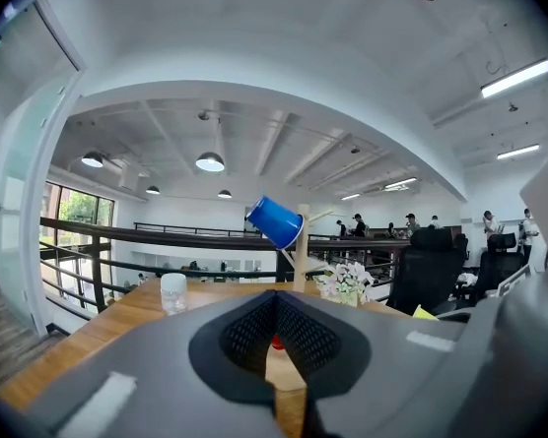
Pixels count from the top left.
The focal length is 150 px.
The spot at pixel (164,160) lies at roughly 4.59 meters from the camera.
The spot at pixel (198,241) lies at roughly 0.82 meters from the camera.
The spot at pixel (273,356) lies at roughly 0.25 meters from the camera.
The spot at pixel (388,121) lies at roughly 1.32 meters from the camera.
